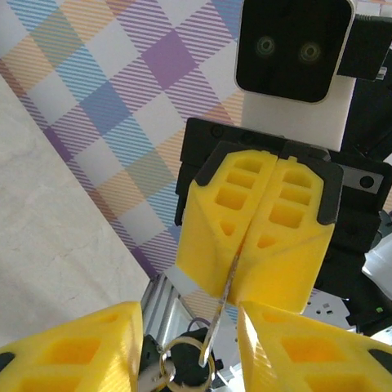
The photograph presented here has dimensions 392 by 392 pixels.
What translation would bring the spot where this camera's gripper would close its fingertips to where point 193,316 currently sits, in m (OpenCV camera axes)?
(-0.006, 0.274, 0.729)

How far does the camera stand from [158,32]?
662 mm

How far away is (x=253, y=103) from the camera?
15.9cm

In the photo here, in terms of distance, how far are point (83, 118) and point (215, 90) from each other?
305 mm

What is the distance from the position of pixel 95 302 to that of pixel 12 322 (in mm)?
159

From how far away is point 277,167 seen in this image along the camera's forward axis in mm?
126

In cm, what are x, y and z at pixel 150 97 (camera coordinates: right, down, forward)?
(-10.1, -21.7, 69.9)

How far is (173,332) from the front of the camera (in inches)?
27.27

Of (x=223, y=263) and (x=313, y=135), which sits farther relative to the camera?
(x=313, y=135)

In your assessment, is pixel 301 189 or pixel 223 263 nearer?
pixel 223 263

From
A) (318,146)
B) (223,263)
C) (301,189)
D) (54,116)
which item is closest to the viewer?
(223,263)

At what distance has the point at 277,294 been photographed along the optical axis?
10.0 centimetres

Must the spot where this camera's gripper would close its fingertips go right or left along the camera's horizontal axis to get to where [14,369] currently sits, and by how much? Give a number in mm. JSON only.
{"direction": "left", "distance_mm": 32}

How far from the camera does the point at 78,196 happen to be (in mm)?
653

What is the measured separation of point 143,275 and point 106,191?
218 millimetres

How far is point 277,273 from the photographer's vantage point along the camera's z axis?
95mm

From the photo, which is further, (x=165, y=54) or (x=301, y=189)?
(x=165, y=54)

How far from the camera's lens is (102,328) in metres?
0.074

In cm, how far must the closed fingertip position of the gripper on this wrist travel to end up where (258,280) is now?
2.3

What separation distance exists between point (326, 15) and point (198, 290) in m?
0.763

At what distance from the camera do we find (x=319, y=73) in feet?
0.441

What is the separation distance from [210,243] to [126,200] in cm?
68.9

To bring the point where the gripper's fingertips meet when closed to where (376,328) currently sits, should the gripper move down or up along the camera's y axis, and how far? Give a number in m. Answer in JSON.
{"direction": "down", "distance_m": 0.134}

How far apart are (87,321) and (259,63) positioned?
122 millimetres

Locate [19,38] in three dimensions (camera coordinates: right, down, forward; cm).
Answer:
(-38.7, -34.5, 68.7)

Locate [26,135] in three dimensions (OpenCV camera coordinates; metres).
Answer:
(-0.326, -0.116, 0.606)

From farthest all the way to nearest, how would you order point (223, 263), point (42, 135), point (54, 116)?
1. point (54, 116)
2. point (42, 135)
3. point (223, 263)
